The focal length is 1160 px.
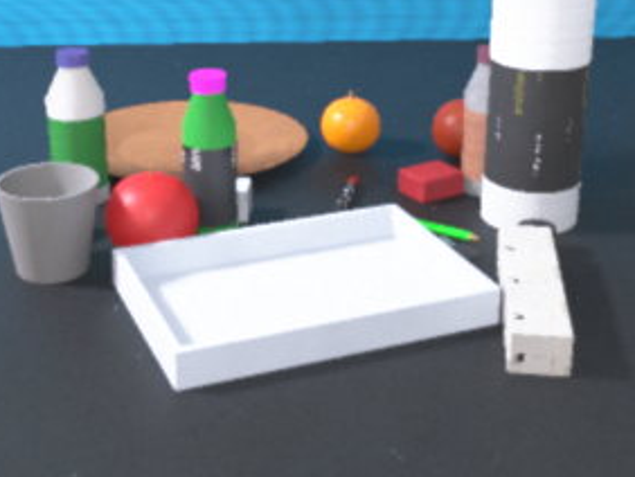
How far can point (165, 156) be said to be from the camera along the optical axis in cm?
122.6

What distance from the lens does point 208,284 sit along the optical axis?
95.4 centimetres

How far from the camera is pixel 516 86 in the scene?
1009mm

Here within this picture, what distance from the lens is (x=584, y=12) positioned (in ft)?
3.228

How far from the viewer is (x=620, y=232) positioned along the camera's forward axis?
1.064 metres

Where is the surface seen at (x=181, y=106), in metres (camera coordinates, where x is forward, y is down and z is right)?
(1.353, -0.155, -0.160)

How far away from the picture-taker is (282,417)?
0.784 metres

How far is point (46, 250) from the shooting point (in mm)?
943

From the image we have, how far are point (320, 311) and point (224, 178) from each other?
0.170 m

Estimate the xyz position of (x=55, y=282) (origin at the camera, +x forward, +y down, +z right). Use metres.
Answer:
(0.961, 0.036, -0.217)

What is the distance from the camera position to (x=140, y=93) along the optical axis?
144.4 centimetres
